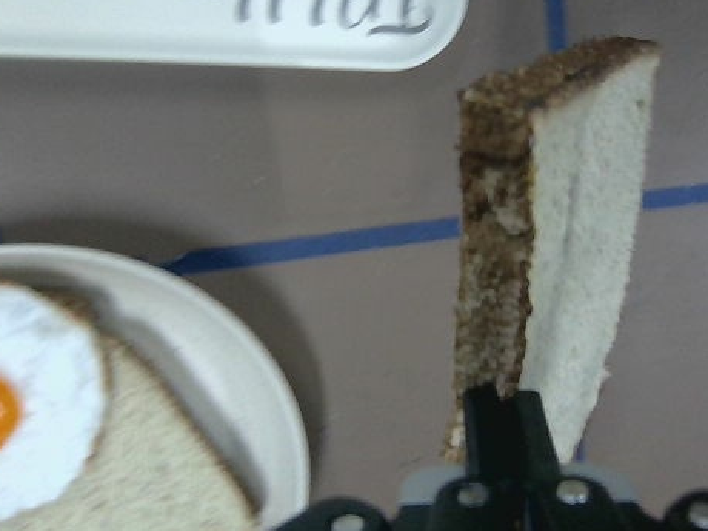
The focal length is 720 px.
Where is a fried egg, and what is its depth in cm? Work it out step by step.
Position in the image: (30, 377)
Endpoints: (29, 290), (29, 508)
Size in the image = 508 - 290 = 218 px
True size ≈ 8.0 cm
Depth = focal length · true size / size in the image = 720 · 8.0 / 218 = 26.4 cm
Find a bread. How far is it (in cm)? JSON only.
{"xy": [553, 142], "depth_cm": 13.8}
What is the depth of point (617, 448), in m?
0.365
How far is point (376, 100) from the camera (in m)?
0.308
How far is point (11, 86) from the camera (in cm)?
26.6
